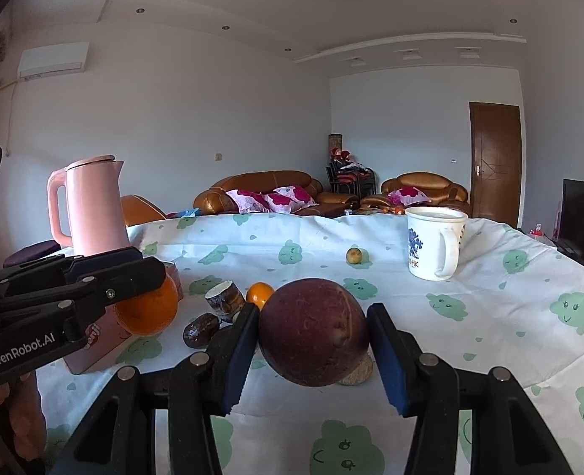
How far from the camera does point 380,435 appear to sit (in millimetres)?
123

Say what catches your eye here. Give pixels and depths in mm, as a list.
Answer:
- table [520, 310]: 205 mm
- small yellow-green fruit [354, 255]: 414 mm
- pink kettle [94, 209]: 400 mm
- white mug [433, 242]: 317 mm
- dark date-like fruit [202, 330]: 216 mm
- dark purple round fruit [314, 332]: 92 mm

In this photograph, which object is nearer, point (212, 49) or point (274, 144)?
point (212, 49)

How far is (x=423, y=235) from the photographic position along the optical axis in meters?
0.326

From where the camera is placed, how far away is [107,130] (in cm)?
191.5

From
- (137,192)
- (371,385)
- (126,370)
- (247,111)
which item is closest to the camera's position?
(126,370)

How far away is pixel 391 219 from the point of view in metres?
0.471

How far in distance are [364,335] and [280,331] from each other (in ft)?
0.112

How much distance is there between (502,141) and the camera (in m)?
2.818

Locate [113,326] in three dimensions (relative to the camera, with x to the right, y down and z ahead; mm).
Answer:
(-192, 93, 216)

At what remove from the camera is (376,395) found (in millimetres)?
158

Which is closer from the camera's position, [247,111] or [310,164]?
[247,111]

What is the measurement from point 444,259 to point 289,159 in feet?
12.593

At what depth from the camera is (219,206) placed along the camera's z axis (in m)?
2.637

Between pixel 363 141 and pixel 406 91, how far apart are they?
125.0cm

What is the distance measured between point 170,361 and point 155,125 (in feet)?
9.315

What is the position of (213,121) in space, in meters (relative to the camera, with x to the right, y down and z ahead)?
(-0.987, -1.423, 2.861)

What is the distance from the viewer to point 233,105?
9.920ft
